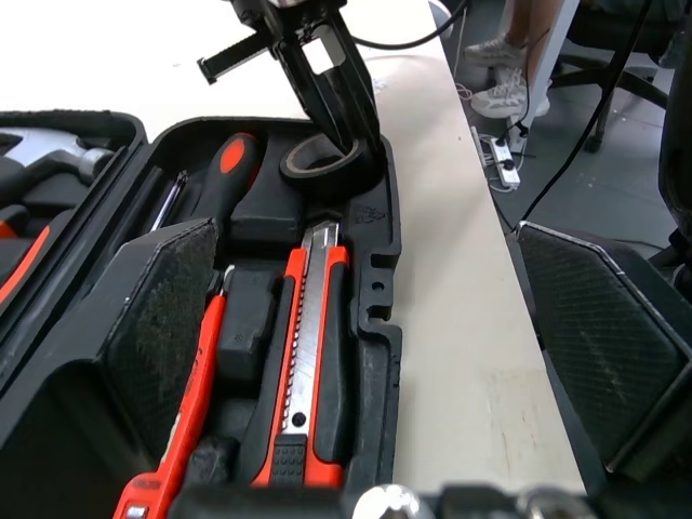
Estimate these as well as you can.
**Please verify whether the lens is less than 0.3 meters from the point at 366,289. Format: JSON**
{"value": true}

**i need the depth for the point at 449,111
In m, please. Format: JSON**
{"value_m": 0.366}

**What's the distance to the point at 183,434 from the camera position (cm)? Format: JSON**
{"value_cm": 14.9}

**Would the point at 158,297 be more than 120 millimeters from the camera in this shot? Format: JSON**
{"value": false}

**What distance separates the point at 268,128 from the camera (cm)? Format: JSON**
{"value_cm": 25.2}

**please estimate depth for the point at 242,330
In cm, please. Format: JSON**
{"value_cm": 17.1}

